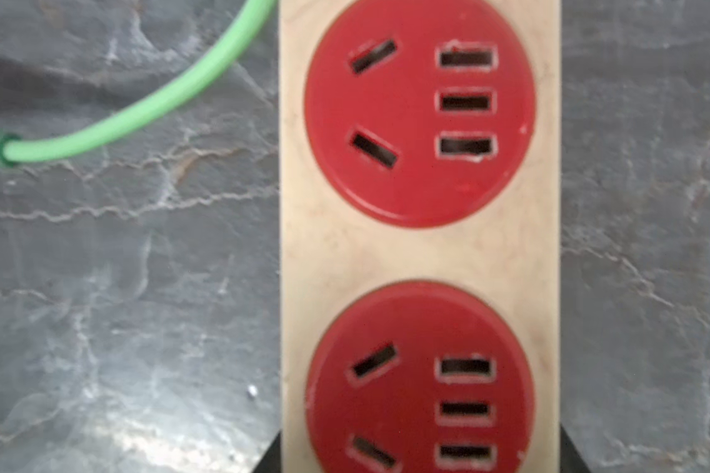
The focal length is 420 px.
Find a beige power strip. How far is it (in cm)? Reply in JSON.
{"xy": [419, 252], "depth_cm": 6.7}
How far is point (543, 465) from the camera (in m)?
0.07
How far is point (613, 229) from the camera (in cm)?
10.1
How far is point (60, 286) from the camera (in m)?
0.10
